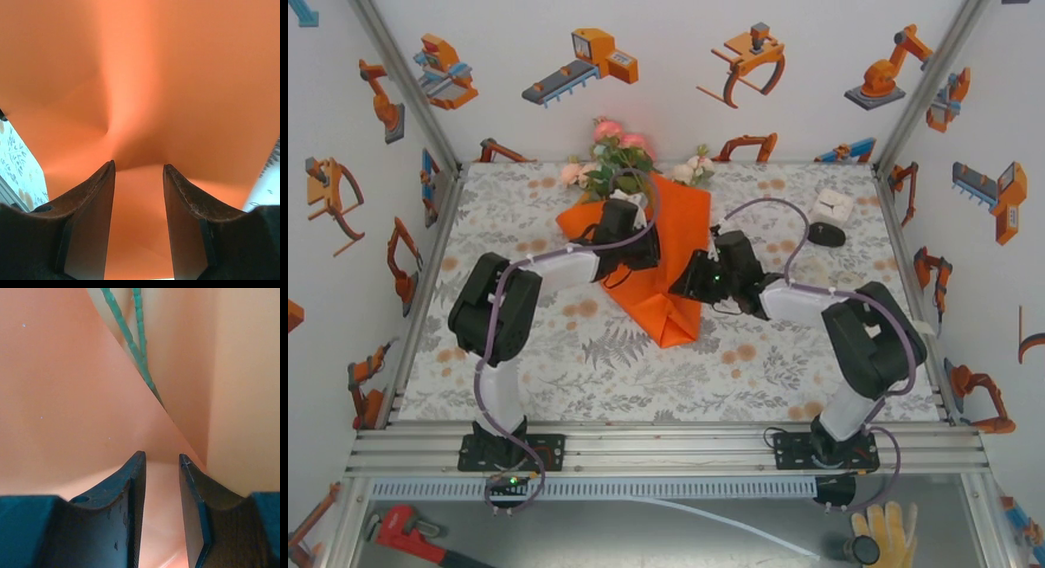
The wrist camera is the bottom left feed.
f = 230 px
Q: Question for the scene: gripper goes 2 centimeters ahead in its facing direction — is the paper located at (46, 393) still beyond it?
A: yes
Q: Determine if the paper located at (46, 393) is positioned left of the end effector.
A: yes
